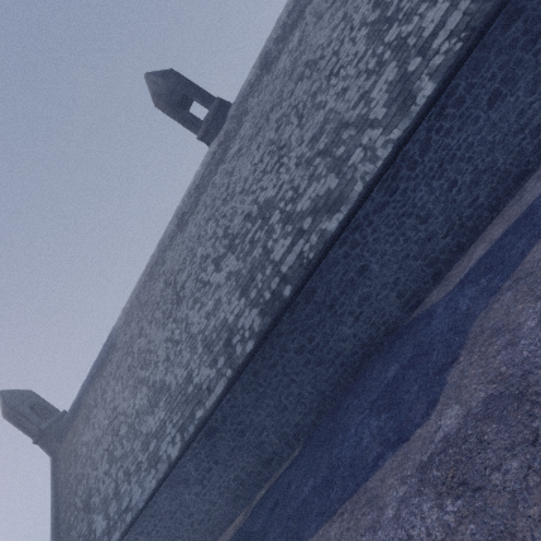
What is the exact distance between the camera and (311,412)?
1173 cm

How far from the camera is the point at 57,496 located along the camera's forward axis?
64.6 feet

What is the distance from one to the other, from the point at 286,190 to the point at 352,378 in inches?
233

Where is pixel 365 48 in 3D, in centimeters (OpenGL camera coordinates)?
(260, 605, -1164)

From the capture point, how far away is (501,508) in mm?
4017

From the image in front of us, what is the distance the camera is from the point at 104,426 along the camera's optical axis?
697 inches

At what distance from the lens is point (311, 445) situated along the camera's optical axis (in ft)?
36.0

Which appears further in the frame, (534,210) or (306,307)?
(306,307)

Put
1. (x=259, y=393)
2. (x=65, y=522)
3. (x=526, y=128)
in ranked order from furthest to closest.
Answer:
(x=65, y=522) > (x=259, y=393) > (x=526, y=128)

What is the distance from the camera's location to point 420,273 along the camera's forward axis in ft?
33.9

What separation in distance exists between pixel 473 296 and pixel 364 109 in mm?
5743

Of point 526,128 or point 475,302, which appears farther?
point 526,128

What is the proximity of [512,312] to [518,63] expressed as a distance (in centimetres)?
596

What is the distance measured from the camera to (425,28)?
1010cm

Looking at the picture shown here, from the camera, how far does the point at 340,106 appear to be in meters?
11.8

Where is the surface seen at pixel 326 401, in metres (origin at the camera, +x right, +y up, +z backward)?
(1.62, -3.82, -11.55)

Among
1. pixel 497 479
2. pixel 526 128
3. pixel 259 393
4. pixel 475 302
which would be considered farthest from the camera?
pixel 259 393

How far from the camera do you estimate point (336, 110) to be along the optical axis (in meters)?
11.8

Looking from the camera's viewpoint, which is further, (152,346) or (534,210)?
(152,346)

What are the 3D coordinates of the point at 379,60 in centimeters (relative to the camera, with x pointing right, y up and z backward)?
(283, 544, -1104)

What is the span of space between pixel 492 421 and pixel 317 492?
480 centimetres

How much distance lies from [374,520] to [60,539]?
19123 millimetres

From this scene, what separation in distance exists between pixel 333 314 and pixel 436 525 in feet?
21.7
